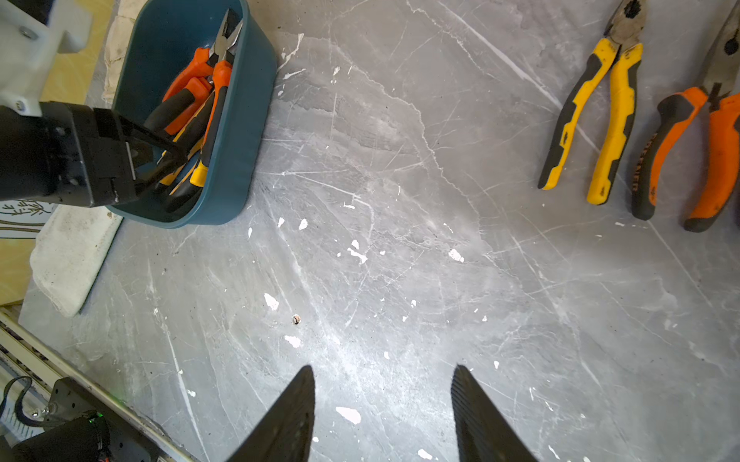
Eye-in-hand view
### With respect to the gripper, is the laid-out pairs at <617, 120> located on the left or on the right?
right

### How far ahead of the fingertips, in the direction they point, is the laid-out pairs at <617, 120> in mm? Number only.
167

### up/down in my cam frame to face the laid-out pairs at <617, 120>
up

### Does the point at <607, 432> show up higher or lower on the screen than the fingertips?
lower

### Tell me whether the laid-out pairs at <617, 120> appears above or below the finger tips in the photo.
above

